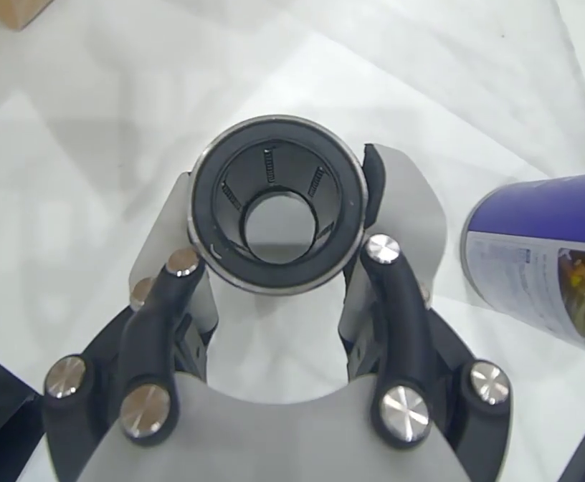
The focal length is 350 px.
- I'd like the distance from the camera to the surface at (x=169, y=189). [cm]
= 16.7
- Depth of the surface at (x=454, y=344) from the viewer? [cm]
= 8.1
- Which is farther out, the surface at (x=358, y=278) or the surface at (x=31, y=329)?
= surface at (x=31, y=329)
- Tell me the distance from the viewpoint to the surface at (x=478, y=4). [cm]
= 15.7
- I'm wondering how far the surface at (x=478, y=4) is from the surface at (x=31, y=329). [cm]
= 28.2
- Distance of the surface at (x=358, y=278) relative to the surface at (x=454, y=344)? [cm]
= 2.6
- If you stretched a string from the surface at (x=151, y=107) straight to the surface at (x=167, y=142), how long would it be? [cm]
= 2.1
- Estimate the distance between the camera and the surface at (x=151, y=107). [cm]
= 16.3
